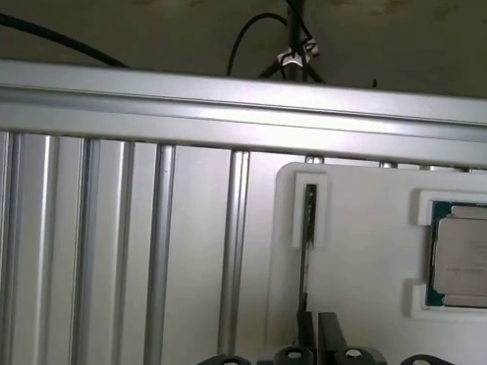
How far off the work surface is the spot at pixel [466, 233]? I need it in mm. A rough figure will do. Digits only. 21
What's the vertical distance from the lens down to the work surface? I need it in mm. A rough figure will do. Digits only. 207
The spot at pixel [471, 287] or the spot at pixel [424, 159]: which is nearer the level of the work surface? spot at pixel [424, 159]
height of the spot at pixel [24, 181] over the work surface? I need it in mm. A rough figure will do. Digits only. 0
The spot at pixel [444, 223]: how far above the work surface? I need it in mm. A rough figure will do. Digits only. 20
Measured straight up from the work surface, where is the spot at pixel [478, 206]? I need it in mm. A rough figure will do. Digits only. 18
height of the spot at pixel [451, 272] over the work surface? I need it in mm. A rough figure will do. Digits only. 20
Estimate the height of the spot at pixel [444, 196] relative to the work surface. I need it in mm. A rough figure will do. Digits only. 16
